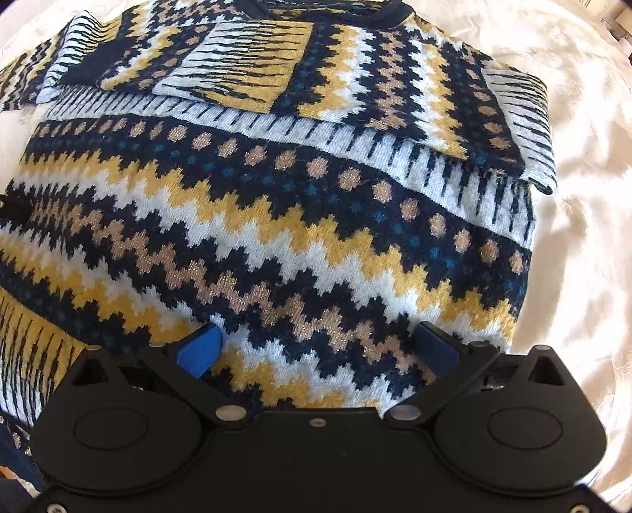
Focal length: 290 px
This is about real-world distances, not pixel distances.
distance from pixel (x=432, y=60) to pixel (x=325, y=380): 9.3 inches
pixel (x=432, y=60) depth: 7.2 inches
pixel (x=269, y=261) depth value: 5.0 inches
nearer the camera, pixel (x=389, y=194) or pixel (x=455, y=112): pixel (x=389, y=194)
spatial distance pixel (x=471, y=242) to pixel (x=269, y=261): 4.0 inches
